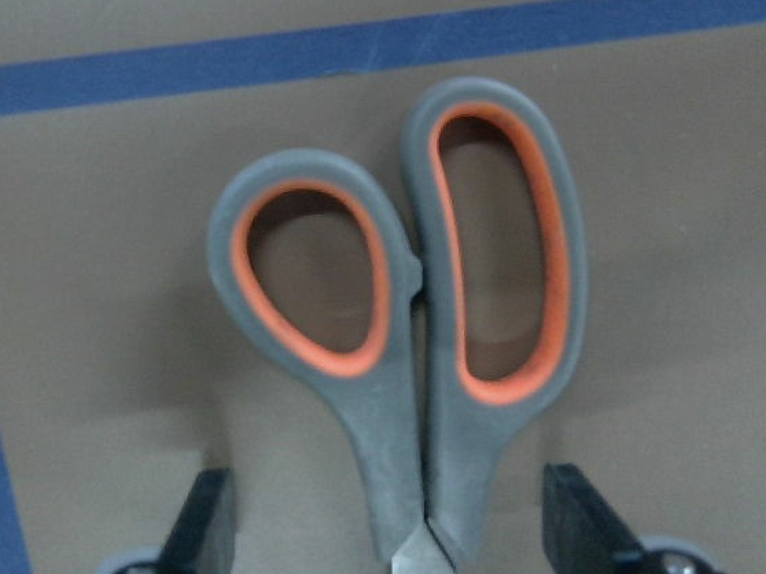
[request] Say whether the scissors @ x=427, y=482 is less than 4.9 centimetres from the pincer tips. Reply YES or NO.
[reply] YES.
